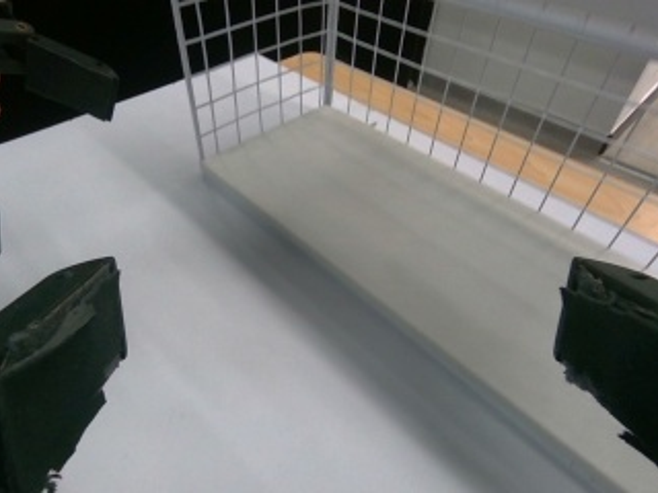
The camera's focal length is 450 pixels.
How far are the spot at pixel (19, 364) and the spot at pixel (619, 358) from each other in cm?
9 centimetres
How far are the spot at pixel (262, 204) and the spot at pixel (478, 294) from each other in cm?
17 centimetres
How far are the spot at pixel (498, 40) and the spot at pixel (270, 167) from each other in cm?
158 centimetres
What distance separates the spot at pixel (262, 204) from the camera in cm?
34 centimetres
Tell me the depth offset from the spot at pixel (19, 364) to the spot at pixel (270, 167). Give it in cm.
32 centimetres
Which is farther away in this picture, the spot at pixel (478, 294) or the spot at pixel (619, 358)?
the spot at pixel (478, 294)
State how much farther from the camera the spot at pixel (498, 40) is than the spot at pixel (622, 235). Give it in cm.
130 centimetres
